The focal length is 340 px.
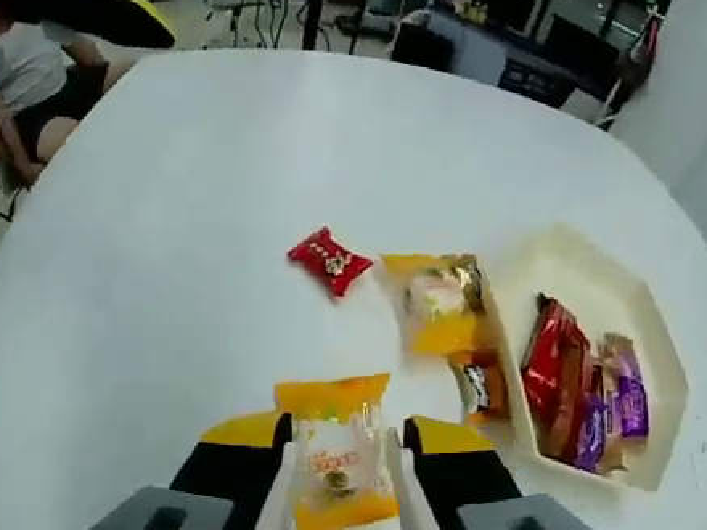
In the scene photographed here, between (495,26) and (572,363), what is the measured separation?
293.5 cm

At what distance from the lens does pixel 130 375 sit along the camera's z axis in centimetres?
14.1

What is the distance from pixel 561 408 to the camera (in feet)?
0.50

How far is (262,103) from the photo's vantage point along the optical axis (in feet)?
1.12

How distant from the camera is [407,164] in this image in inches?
12.25

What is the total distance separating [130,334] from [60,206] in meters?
0.15

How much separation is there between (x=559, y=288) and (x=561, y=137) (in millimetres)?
442

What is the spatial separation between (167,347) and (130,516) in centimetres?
12.6

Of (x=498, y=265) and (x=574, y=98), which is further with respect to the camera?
(x=574, y=98)

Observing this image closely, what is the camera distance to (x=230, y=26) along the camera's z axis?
2.69 meters

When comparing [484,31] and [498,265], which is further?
[484,31]

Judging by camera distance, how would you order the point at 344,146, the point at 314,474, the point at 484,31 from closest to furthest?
the point at 314,474, the point at 344,146, the point at 484,31

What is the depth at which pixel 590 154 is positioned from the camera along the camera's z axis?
1.682ft

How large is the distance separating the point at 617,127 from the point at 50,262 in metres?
2.87

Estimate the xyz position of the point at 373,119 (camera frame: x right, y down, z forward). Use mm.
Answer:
(24, -165, 361)

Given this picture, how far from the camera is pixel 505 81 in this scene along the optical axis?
1736mm

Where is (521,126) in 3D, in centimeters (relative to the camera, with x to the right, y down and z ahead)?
(28.0, -22.9, 48.1)

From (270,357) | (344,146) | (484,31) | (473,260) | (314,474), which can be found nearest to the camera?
(314,474)

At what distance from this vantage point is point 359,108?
0.37 m

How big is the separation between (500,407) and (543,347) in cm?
4.9

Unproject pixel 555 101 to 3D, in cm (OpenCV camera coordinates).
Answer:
(137.3, -109.7, 181.1)

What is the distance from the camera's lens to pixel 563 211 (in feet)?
1.09

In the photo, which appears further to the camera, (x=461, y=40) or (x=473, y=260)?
(x=461, y=40)
